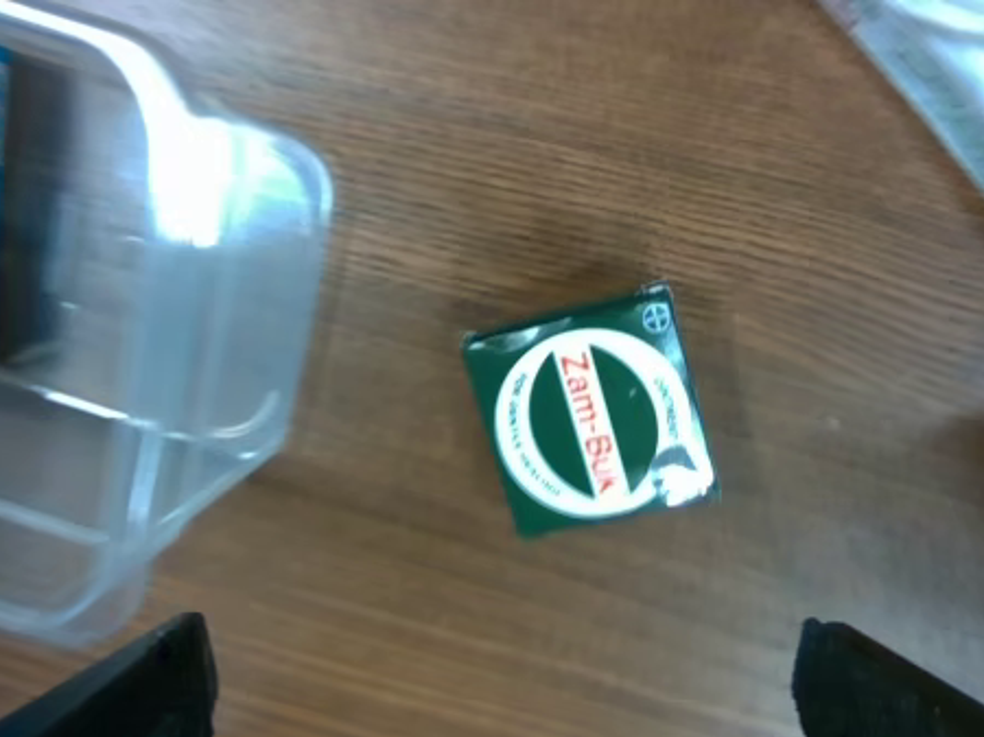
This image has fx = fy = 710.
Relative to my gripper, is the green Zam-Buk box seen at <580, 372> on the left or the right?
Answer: Right
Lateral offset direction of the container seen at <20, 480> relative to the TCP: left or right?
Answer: Left
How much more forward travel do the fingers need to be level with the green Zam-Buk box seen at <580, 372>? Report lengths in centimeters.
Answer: Roughly 10.9 centimeters
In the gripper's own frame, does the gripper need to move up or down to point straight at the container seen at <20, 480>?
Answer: Down
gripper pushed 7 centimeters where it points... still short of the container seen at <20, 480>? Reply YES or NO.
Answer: YES
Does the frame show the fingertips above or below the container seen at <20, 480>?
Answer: Below
